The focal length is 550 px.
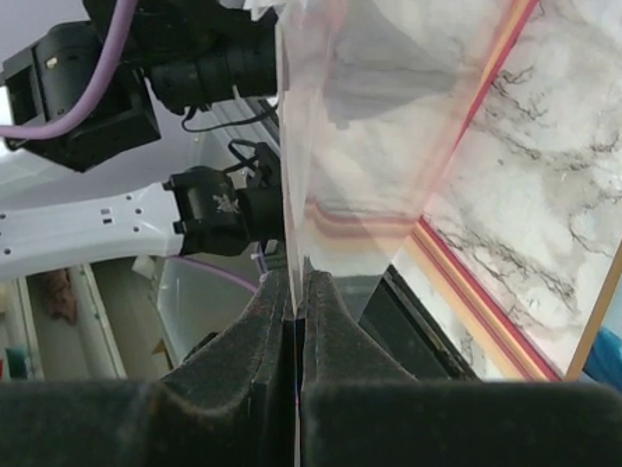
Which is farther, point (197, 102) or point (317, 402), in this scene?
point (197, 102)

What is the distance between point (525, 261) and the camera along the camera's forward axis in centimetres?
39.1

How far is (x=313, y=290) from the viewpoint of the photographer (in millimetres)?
121

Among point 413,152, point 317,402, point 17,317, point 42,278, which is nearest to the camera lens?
point 317,402

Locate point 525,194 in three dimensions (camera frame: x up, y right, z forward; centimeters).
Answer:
(2.8, 15.2, 38.4)

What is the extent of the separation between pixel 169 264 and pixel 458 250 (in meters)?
0.710

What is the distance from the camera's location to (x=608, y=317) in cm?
33.6

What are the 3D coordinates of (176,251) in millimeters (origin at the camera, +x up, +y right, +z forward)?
(-18, -135, 555)

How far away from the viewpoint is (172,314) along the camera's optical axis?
1.042 metres

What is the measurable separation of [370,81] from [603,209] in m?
0.175

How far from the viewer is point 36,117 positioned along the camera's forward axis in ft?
1.105

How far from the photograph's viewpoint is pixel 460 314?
1.468 feet

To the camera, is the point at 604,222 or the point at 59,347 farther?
the point at 59,347

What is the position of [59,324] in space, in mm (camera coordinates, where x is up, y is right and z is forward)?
(-458, -1278, 2828)

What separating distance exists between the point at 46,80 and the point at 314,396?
357 millimetres

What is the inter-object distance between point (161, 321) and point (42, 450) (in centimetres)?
112.0

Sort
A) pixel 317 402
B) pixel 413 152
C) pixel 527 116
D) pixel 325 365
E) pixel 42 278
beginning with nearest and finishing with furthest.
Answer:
1. pixel 317 402
2. pixel 325 365
3. pixel 527 116
4. pixel 413 152
5. pixel 42 278

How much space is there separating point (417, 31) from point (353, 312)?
0.286 metres

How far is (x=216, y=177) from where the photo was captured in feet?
1.891

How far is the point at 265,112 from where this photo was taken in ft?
2.146

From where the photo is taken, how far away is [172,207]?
0.544m

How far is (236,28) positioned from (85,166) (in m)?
0.136
